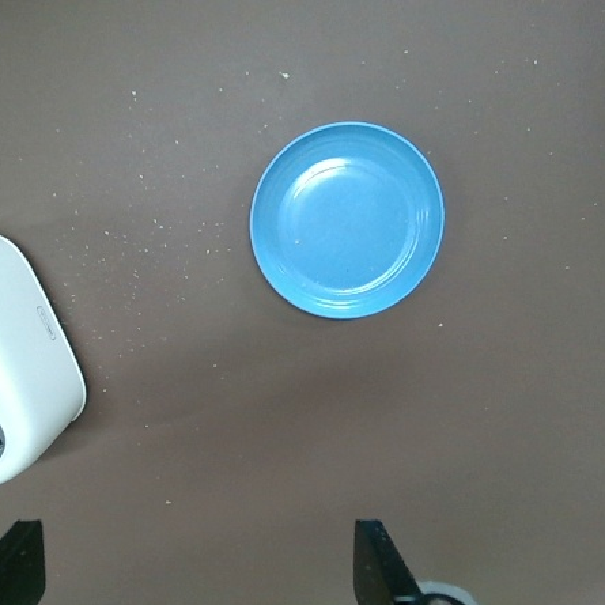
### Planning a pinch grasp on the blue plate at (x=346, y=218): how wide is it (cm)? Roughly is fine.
approx. 20 cm

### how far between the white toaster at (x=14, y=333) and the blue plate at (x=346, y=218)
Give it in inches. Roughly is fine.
approx. 14 in

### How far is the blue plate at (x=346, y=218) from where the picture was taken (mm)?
approx. 551 mm

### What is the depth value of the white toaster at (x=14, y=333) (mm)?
approx. 475 mm

